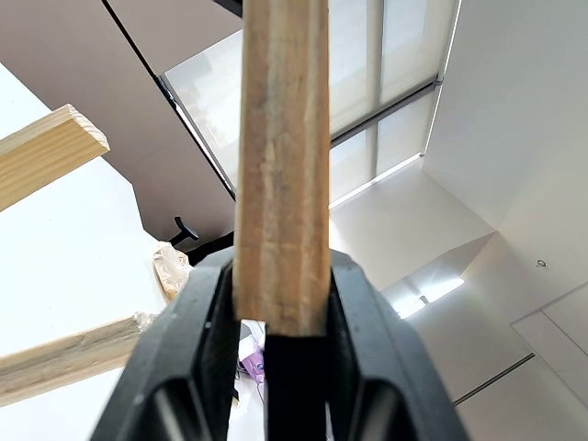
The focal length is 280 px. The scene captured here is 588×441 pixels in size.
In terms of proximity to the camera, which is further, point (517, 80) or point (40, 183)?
point (517, 80)

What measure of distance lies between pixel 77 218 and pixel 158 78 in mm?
928

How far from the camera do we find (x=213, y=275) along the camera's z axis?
2.77 inches

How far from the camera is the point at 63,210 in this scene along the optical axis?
0.502 m

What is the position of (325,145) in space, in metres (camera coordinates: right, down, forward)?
(0.010, -0.023, 0.070)

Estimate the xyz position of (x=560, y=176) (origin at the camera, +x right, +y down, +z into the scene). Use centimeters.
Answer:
(161.4, -35.1, 162.9)

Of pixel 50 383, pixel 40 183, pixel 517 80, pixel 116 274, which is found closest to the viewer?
pixel 50 383

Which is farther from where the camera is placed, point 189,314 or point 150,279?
point 150,279

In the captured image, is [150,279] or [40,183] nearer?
[40,183]

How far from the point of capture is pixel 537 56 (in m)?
1.451

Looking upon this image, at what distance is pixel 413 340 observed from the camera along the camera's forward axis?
0.178 ft

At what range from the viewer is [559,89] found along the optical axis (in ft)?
4.685

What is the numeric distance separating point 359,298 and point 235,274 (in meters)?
0.030

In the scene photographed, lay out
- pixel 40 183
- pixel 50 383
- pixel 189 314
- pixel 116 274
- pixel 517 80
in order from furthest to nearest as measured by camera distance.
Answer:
1. pixel 517 80
2. pixel 116 274
3. pixel 40 183
4. pixel 50 383
5. pixel 189 314

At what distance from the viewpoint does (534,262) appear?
6.710 ft

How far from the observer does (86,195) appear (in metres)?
0.603

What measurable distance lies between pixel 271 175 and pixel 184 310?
0.037 metres

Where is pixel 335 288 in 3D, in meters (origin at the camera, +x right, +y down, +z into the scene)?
(0.012, 0.013, 0.068)

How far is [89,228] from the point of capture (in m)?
0.546

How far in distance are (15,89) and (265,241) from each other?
2.566ft

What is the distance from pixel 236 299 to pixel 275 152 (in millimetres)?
37

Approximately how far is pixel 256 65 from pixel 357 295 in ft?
0.203

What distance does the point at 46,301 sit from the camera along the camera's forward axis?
36.7 centimetres
